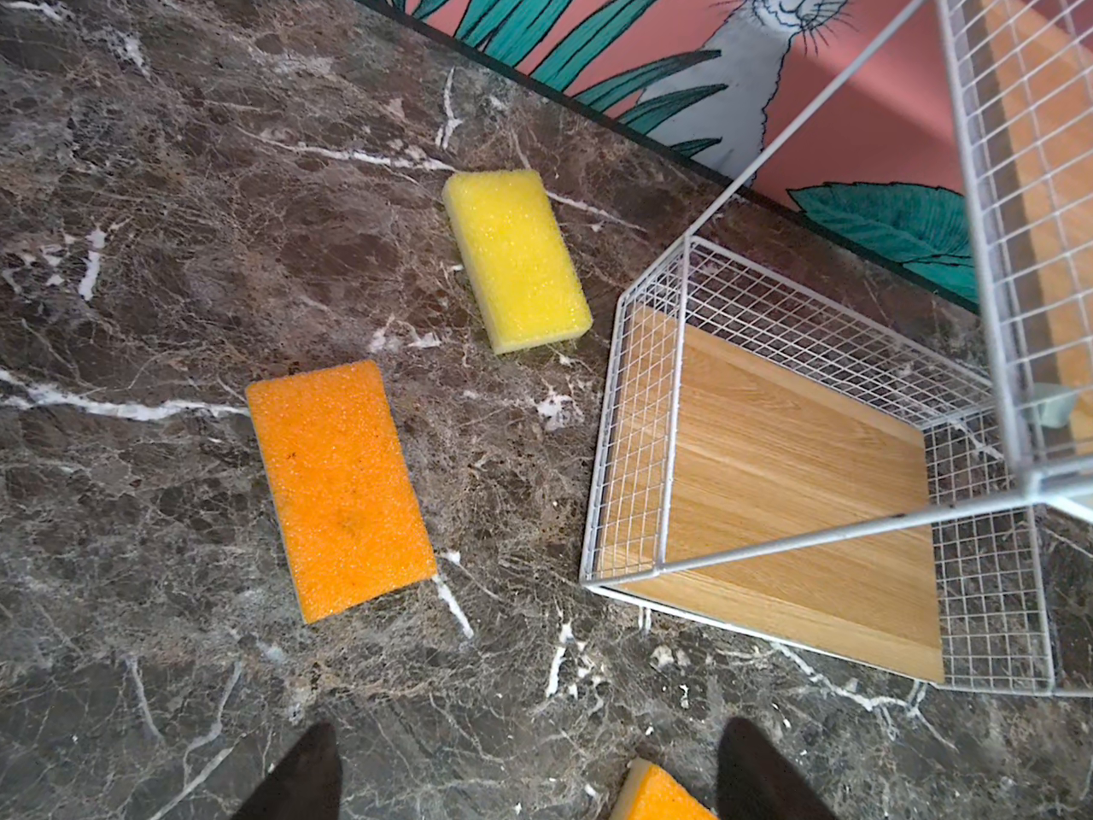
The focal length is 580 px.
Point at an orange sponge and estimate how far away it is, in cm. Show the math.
Pixel: (328, 436)
Opposite edges: (305, 373), (372, 597)
Size in pixels = √((372 − 305)² + (597 − 373)²) = 234 px
Actual size ≈ 11.5 cm
Depth = focal length × actual size ÷ size in pixels = 580 × 11.5 ÷ 234 = 28.5 cm
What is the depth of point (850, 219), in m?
0.574
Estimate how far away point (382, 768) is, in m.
0.283
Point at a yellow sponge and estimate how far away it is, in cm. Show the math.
Pixel: (527, 287)
Opposite edges: (487, 171), (545, 342)
Size in pixels = √((545 − 487)² + (342 − 171)²) = 181 px
Actual size ≈ 11.7 cm
Depth = focal length × actual size ÷ size in pixels = 580 × 11.7 ÷ 181 = 37.5 cm
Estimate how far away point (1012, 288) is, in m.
0.161
